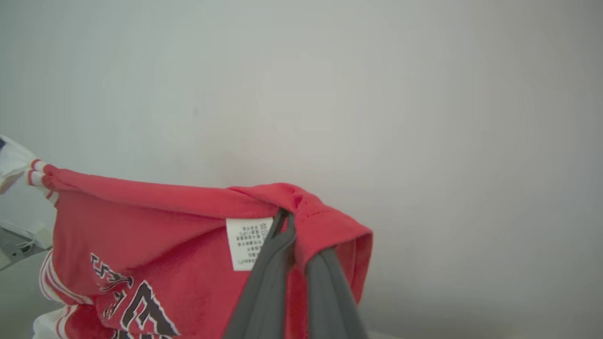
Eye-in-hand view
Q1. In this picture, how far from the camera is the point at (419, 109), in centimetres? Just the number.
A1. 27.8

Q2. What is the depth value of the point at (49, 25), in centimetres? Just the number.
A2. 40.6

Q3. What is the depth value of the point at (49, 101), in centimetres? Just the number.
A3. 51.2

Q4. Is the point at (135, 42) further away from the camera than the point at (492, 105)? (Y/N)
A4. Y

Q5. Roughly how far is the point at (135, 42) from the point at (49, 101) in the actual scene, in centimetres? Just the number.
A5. 35.7

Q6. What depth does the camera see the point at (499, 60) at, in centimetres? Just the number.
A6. 23.4

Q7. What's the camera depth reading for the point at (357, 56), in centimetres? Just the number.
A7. 27.5

